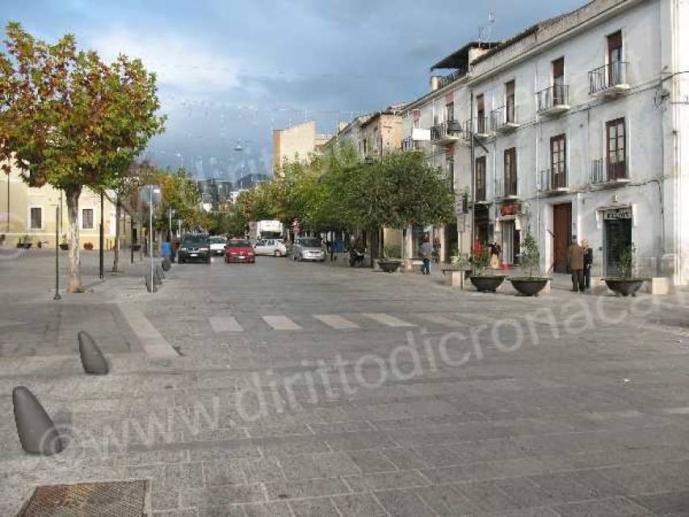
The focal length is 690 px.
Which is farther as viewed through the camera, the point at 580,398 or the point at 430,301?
the point at 430,301

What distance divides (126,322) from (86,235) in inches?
2108

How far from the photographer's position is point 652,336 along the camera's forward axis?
11930 mm

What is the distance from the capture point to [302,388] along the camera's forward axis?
734cm

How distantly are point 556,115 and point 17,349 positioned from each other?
86.6 feet

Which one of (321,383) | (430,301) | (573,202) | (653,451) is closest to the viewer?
(653,451)

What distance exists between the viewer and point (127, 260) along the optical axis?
42000 millimetres

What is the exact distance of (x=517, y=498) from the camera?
165 inches

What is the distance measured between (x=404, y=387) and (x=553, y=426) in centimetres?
195

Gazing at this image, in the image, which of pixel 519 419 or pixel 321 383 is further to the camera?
pixel 321 383

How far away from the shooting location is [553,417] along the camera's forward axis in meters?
6.18

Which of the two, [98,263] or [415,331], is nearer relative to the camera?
[415,331]

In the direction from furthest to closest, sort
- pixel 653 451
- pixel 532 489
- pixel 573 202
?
pixel 573 202 → pixel 653 451 → pixel 532 489

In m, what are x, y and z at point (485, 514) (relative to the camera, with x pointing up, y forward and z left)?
(-1.45, 3.94, -0.80)

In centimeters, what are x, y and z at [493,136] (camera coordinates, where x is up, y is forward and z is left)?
(642, 3644, -784)

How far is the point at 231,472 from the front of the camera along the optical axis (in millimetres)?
4629

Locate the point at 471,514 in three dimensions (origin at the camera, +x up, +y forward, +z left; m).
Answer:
(-1.45, 3.93, -0.72)

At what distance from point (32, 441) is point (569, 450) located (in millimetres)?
3908

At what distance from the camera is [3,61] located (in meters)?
16.8

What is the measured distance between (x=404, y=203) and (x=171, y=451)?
90.8ft

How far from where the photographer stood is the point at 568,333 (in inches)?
477

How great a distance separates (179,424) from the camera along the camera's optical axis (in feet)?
19.3

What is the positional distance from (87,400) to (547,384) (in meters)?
4.83
